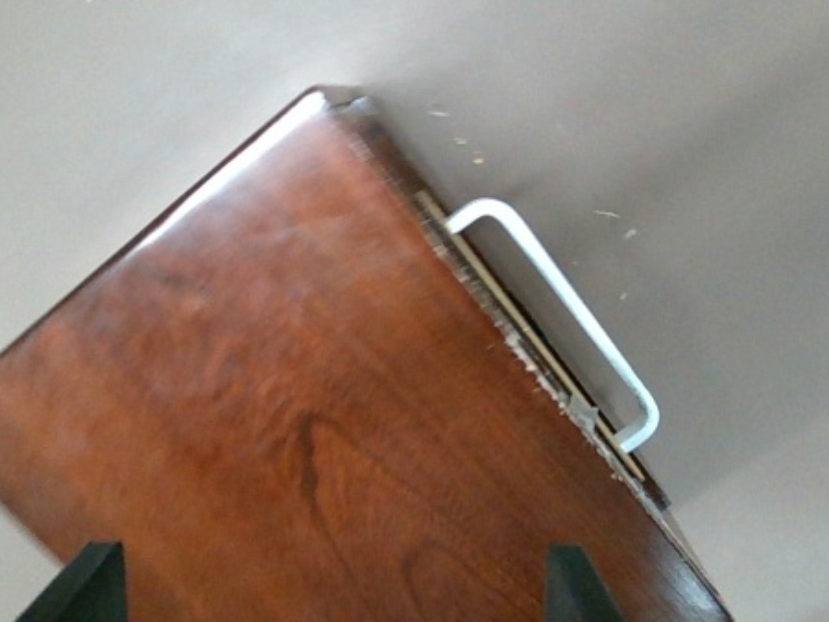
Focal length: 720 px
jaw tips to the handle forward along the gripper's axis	273 mm
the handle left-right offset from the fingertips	170 mm right
